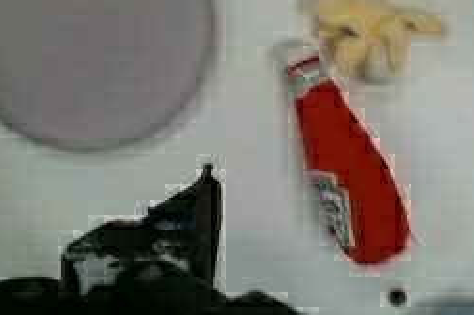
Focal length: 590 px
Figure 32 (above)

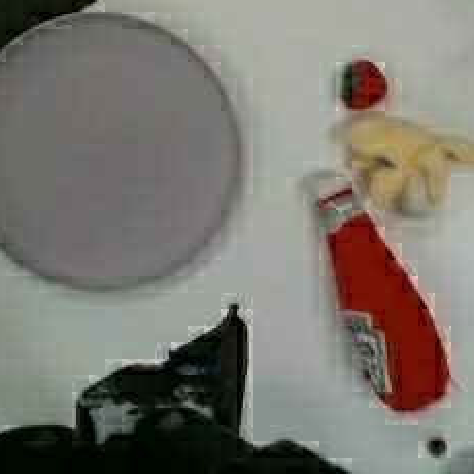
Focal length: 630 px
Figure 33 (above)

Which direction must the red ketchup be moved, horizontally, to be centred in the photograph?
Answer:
Left
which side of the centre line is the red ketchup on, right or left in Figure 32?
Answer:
Right
